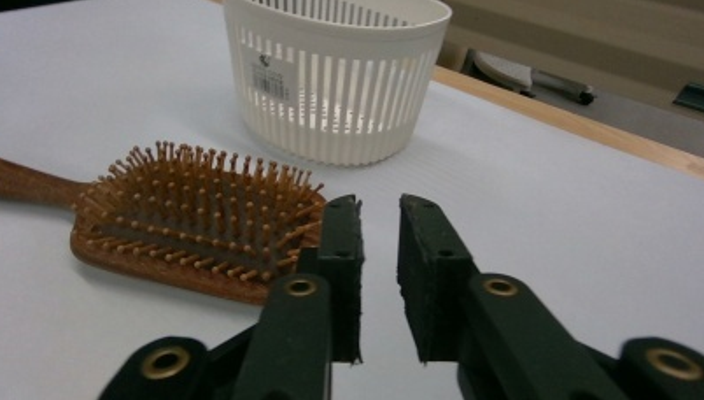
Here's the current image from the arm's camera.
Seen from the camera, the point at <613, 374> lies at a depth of 61 mm.
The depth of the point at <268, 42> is 226 mm.
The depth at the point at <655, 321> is 205 mm.
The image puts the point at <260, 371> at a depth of 51 mm.
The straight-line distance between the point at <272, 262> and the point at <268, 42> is 131 mm.
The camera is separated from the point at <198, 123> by 298 mm.
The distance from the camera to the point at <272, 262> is 187 mm.
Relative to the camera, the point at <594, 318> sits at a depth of 202 mm.
